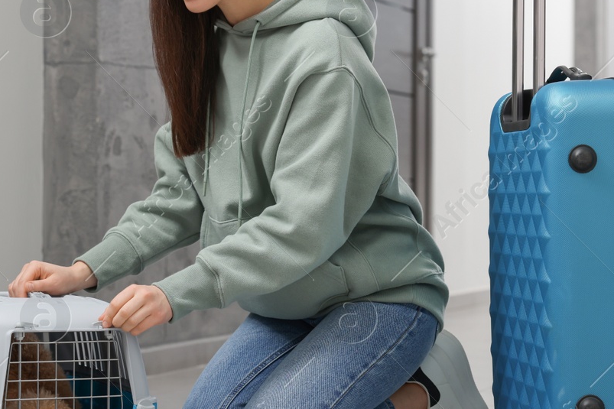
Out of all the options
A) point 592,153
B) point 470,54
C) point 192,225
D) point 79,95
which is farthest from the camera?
point 470,54

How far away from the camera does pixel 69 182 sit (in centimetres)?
298

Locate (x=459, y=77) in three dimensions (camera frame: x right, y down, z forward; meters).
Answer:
(0.66, -0.55, 5.47)

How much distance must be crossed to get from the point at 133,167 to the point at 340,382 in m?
1.45

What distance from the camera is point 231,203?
5.99 ft

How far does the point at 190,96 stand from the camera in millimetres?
1870

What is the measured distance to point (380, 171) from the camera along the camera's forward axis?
1.76m

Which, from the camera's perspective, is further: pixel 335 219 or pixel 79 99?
pixel 79 99

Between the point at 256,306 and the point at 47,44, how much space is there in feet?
4.44

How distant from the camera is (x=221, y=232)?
185 centimetres

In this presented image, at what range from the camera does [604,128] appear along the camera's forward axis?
1596mm

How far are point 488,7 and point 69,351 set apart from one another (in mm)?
4085

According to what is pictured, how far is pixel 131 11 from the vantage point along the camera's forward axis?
307cm

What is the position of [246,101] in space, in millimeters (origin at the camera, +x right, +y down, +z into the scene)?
(-89, -152, 1823)

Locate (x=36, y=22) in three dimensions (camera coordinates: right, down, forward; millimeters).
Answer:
(-661, -445, 2990)

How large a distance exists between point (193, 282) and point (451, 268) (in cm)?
373

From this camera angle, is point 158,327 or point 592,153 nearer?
point 592,153

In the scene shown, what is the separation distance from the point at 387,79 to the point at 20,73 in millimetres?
2110

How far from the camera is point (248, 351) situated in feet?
6.33

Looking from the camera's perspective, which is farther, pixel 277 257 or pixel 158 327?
pixel 158 327

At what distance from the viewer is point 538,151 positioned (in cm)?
163

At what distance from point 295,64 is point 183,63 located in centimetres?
21

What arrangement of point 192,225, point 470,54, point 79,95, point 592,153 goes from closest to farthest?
point 592,153
point 192,225
point 79,95
point 470,54
